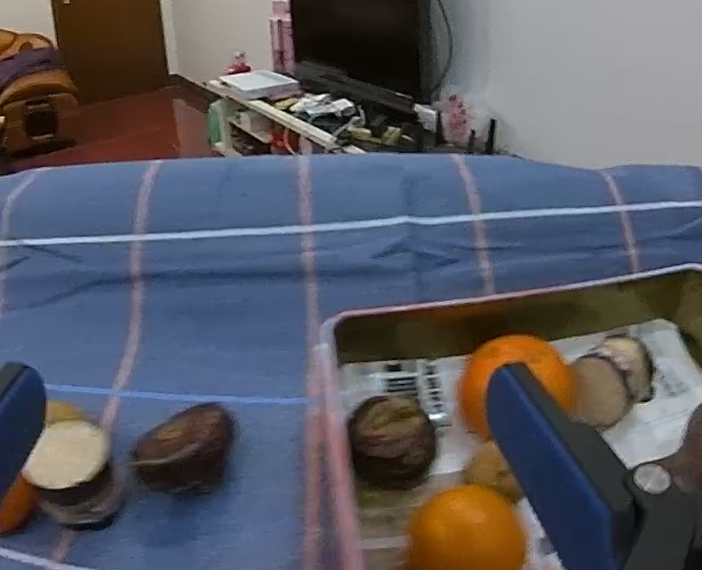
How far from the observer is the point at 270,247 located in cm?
26.7

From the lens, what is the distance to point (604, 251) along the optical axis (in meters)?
0.27

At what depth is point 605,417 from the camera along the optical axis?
0.665 ft

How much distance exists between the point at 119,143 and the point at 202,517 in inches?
126.76

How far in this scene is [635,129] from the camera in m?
1.09

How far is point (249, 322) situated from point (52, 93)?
315.8 cm

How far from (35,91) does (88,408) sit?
3165 mm

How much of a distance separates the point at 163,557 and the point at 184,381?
0.302 ft

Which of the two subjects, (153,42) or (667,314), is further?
(153,42)

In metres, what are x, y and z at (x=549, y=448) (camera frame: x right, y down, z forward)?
(0.037, 0.031, 0.090)

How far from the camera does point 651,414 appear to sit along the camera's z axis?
215 millimetres

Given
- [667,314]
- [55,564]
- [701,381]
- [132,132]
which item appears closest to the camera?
[55,564]

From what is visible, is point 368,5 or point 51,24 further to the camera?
point 51,24

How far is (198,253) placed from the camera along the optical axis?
0.27 meters

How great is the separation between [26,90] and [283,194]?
312.7 centimetres

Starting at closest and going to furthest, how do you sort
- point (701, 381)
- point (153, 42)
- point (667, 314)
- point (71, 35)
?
point (701, 381) < point (667, 314) < point (71, 35) < point (153, 42)

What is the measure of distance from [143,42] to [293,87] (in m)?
2.60

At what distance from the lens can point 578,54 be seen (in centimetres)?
114.6

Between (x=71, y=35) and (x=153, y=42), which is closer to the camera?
(x=71, y=35)

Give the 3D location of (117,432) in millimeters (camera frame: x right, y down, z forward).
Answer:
(-98, 67, 208)

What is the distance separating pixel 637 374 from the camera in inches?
7.81

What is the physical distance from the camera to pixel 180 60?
12.814ft

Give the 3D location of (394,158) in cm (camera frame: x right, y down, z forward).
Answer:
(2.6, -7.1, 29.6)
